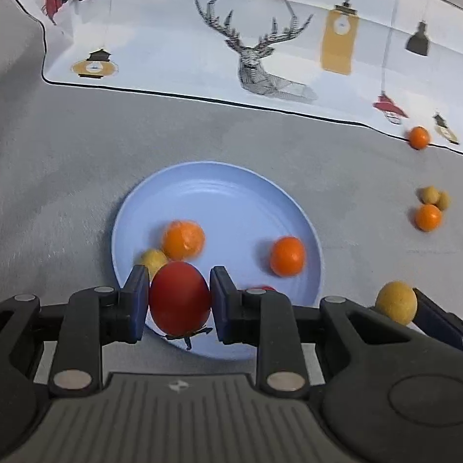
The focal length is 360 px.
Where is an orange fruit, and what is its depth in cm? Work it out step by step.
Location: (185, 238)
Edges: (162, 240), (204, 240)
Apparent size = 204 - 162 = 42 px
Real size ~ 3.6 cm
Depth = focal length * real size / apparent size = 360 * 3.6 / 42 = 30.9 cm
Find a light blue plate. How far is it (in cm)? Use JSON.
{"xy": [241, 211], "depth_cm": 36.2}
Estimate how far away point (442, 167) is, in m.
0.475
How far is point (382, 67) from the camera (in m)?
0.554
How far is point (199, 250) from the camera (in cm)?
31.3
